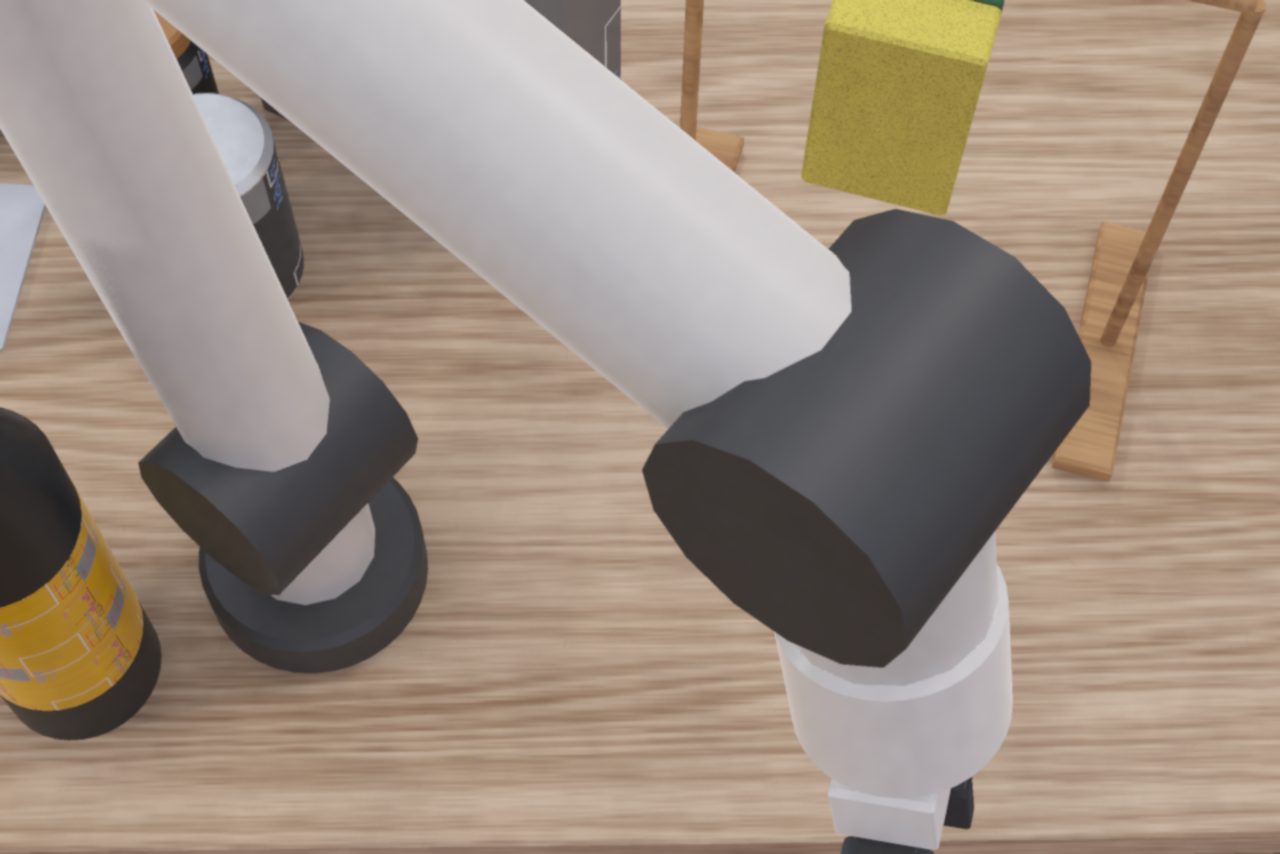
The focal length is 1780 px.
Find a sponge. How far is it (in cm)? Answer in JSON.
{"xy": [898, 97], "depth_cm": 78.3}
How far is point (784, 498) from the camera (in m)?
0.426
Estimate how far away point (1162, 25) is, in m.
1.084
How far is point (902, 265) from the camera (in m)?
0.454
